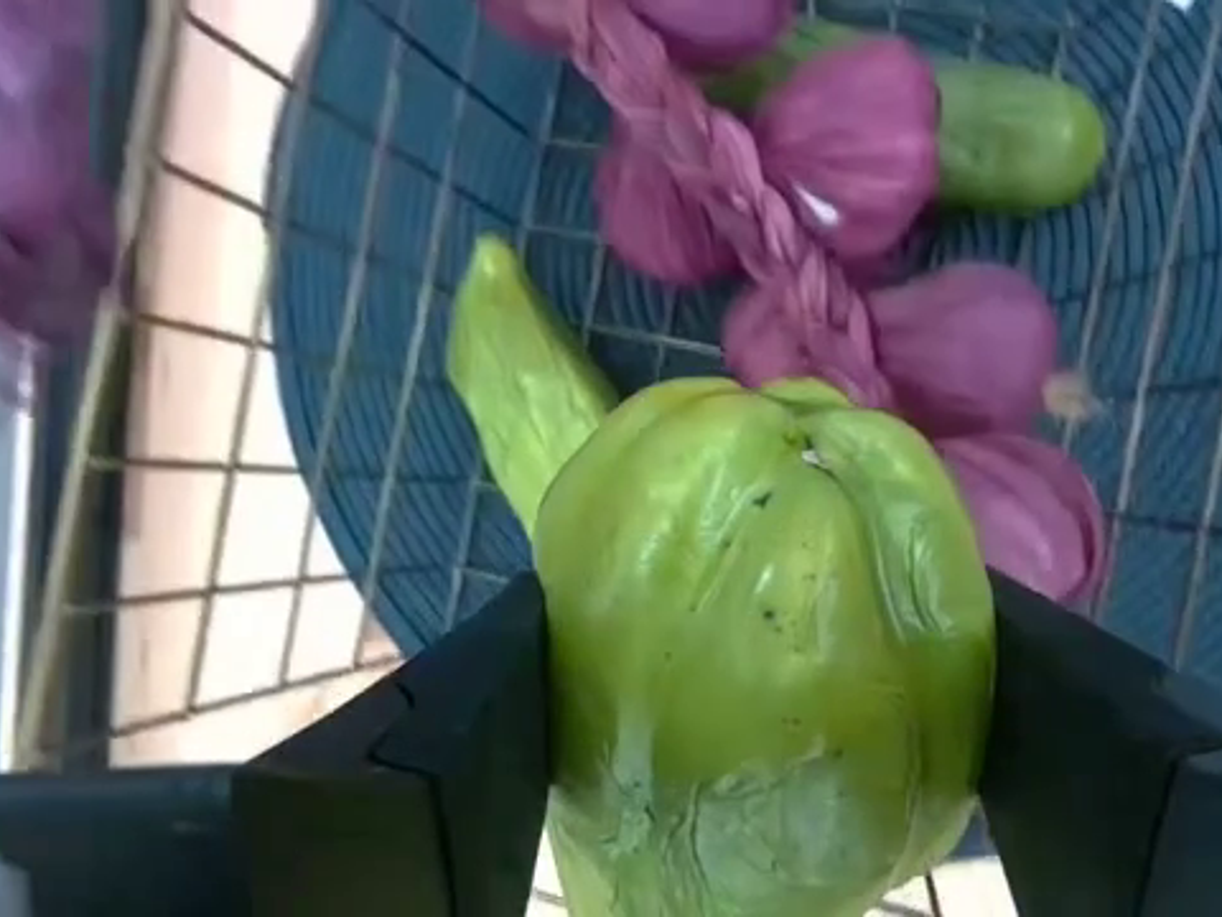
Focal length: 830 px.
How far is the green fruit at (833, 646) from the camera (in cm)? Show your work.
Real size ≈ 4.8 cm
Opposite edges: (551, 646), (994, 646)
Size in the image = 994 - 551 = 443 px
Distance = focal length × real size / size in the image = 830 × 4.8 / 443 = 9.0 cm
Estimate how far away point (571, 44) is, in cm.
19.2
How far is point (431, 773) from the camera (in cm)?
6.1
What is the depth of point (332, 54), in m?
0.284
